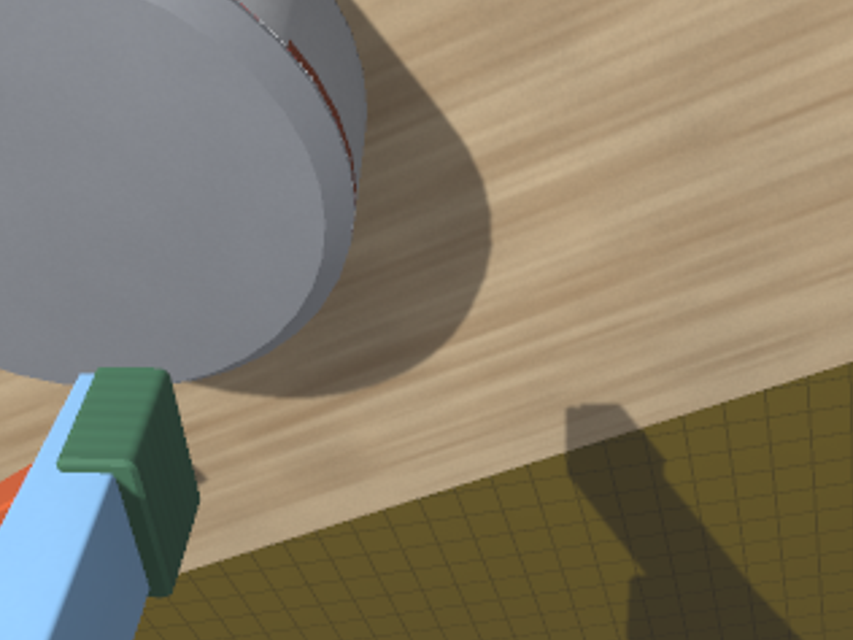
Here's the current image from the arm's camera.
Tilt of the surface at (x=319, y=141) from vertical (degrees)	46
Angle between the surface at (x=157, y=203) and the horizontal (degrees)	0
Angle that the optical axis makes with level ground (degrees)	47
